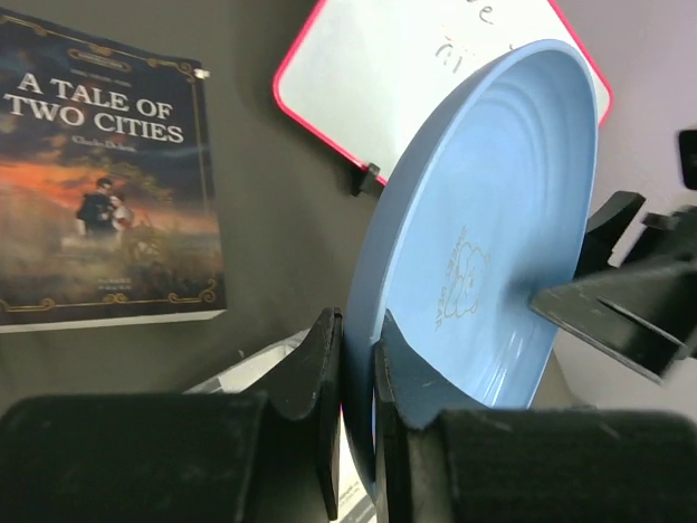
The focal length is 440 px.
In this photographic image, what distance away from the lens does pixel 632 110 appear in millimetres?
604

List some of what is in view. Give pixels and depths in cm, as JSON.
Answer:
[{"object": "plate", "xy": [483, 250], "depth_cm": 20.3}]

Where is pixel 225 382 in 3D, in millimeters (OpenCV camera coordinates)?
(-89, 87, 315)

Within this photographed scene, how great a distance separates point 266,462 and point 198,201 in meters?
0.311

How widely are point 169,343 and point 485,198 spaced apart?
0.787 feet

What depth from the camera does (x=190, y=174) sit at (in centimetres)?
33.3

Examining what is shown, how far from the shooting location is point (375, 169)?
46.6cm

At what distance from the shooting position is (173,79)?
1.139 feet

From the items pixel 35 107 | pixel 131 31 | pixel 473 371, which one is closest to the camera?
pixel 473 371

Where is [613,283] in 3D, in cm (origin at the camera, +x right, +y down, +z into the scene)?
(13.7, 1.1, 22.1)

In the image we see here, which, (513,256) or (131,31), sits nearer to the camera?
(513,256)

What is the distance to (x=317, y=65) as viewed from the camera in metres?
0.415

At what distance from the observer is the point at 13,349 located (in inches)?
9.95

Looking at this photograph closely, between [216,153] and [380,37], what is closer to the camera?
[216,153]

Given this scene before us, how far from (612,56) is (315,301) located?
21.79 inches

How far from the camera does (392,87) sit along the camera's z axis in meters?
0.456

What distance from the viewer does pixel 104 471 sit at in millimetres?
31

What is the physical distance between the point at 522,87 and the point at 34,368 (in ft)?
0.977
